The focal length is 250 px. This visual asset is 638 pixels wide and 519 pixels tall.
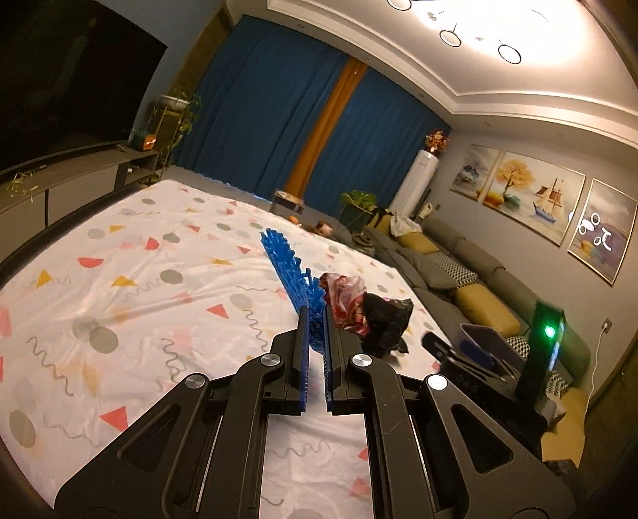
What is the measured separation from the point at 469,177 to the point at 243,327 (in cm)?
335.9

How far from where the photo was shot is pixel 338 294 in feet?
1.09

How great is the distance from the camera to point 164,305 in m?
0.23

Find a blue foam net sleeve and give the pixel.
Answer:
[288, 266]

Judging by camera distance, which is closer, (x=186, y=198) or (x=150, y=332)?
(x=150, y=332)

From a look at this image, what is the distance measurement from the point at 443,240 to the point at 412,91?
7.224ft

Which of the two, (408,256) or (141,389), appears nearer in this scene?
(141,389)

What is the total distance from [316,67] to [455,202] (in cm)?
258.0

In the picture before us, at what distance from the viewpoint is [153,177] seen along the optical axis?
5.896 feet

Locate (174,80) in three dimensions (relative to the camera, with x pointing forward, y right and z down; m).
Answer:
(1.642, -1.420, -1.734)

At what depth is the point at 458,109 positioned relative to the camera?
8.375 ft

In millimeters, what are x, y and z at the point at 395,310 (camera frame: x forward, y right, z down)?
(305, 105, 75)

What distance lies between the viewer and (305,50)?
238.8 centimetres

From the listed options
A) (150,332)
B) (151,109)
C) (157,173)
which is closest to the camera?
(150,332)

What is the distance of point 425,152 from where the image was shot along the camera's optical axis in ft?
10.00

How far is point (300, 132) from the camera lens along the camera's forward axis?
2922 mm

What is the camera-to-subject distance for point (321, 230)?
1.48 meters

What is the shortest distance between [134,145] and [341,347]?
2146 mm
